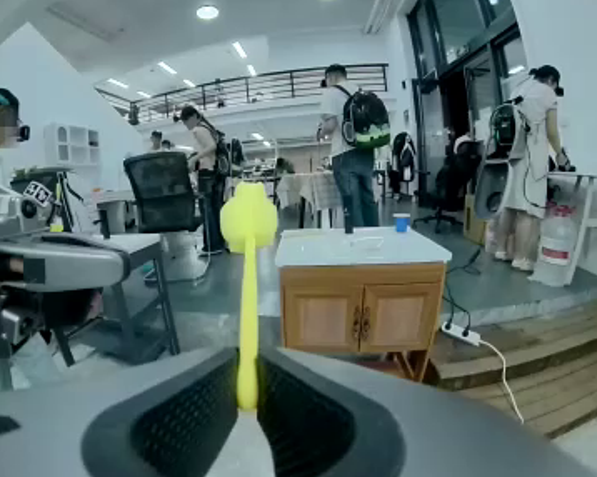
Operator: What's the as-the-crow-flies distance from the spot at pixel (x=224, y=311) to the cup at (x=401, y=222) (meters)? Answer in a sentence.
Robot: As the crow flies, the spot at pixel (x=224, y=311) to the cup at (x=401, y=222) is 1.11 metres.
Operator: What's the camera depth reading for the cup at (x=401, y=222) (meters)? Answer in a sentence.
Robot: The cup at (x=401, y=222) has a depth from the camera of 1.14 metres.
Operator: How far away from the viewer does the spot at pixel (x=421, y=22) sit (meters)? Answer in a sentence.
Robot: The estimated depth of the spot at pixel (x=421, y=22) from the camera is 4.28 metres.
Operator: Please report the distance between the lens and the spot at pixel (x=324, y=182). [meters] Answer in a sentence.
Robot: The depth of the spot at pixel (x=324, y=182) is 2.50 metres.
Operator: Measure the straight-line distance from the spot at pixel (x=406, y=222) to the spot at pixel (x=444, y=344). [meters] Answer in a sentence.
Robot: The Euclidean distance from the spot at pixel (x=406, y=222) to the spot at pixel (x=444, y=344) measures 0.69 metres.
